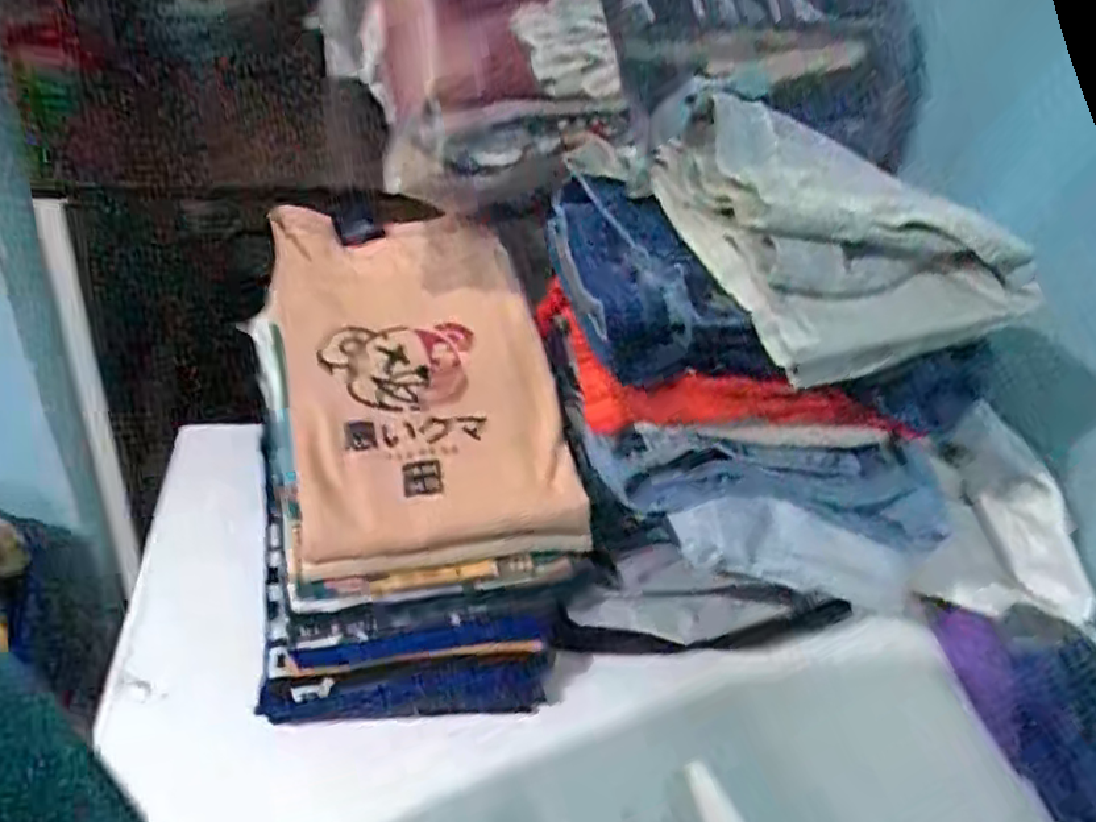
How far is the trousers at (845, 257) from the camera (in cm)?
55.3
